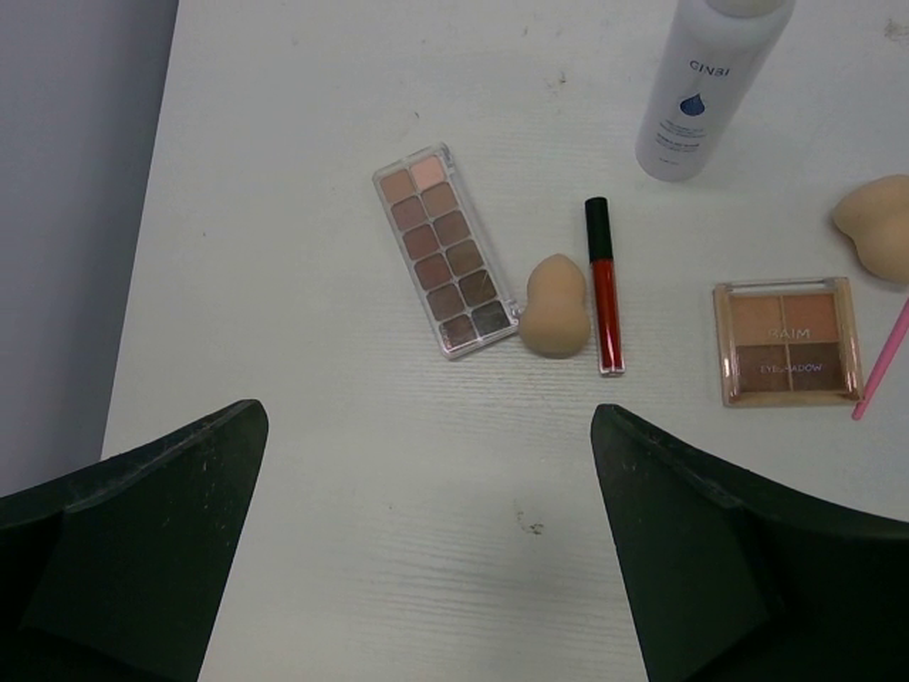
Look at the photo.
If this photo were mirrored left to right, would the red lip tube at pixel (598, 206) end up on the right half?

No

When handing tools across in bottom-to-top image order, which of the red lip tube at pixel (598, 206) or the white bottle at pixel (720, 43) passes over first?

The red lip tube

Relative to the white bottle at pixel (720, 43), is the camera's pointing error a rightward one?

No

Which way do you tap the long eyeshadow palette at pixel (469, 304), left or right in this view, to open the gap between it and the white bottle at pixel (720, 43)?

Left

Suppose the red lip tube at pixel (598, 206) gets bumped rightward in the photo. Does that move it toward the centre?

No

